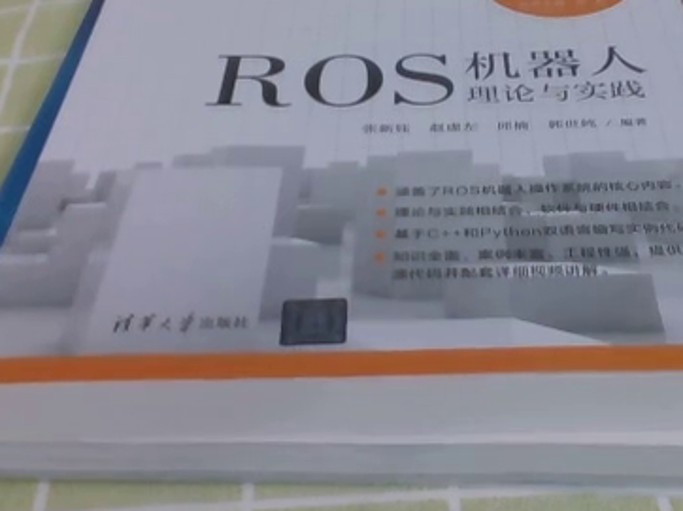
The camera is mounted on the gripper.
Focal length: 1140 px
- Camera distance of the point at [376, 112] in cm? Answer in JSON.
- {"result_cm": 33.1}
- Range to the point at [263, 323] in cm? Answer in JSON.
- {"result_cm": 27.2}
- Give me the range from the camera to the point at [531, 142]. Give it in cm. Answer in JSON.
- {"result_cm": 31.5}
